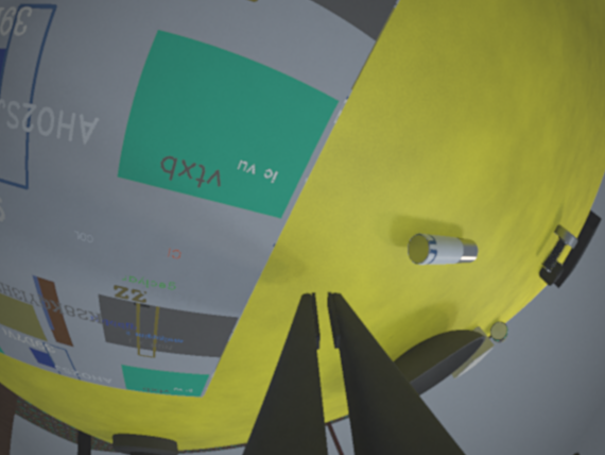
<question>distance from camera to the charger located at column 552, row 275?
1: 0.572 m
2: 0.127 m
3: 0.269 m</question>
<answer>3</answer>
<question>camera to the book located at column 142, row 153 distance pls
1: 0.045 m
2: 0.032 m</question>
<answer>1</answer>
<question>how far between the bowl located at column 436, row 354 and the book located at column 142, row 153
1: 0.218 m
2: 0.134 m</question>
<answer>1</answer>
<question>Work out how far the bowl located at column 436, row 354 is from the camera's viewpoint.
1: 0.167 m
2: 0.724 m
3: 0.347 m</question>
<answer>1</answer>
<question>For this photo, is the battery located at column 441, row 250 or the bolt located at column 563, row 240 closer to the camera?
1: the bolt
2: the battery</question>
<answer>2</answer>
